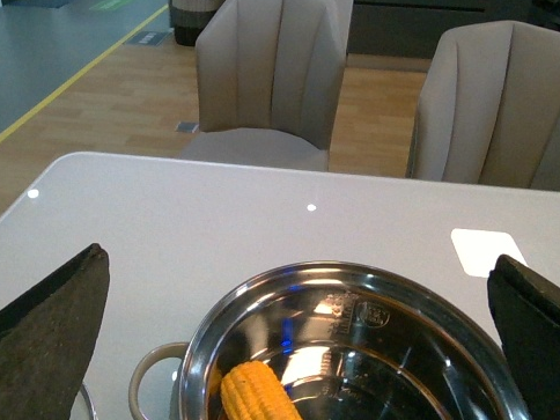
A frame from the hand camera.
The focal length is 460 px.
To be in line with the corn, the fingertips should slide 0.005 metres to the left.
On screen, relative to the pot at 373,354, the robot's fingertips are higher.
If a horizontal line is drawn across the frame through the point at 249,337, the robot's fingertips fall above it.
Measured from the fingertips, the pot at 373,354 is 0.350 metres away.
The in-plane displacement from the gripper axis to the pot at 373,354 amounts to 0.097 metres to the right and 0.277 metres down.
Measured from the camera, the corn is 0.321 metres away.
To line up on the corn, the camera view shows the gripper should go down.
